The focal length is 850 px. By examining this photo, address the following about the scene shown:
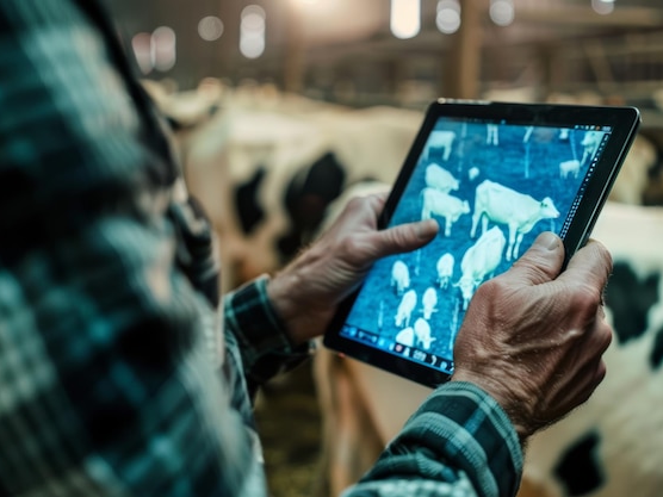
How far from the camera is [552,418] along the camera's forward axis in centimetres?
76

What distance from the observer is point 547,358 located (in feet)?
2.47

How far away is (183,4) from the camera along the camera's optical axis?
10947mm

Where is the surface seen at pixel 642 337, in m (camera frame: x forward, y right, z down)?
(1.38, 0.51, 0.15)

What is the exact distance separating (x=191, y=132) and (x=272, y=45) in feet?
43.2

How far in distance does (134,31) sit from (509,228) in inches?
549

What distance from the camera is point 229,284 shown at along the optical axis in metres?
3.25

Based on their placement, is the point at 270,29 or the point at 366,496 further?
the point at 270,29

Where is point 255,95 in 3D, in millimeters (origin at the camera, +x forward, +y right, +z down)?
(7509, -667, -1344)

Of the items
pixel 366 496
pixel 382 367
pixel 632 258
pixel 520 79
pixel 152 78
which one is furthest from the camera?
pixel 152 78

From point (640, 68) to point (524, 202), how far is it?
12.4 m

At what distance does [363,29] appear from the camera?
606 cm

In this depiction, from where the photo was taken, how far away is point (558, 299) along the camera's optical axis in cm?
74

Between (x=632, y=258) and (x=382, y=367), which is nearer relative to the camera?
(x=382, y=367)

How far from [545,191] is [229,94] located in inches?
258

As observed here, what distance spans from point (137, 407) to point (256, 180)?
9.10ft

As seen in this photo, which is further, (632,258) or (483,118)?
(632,258)

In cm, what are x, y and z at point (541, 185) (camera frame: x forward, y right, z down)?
(90, 22, -7)

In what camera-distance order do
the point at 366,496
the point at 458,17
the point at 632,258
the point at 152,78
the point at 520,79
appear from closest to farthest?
the point at 366,496
the point at 632,258
the point at 458,17
the point at 520,79
the point at 152,78

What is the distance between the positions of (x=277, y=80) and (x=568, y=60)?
163 inches

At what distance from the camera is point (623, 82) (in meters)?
11.6

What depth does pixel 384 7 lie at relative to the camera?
927 cm

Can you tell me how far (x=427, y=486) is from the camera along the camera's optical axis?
2.06 feet
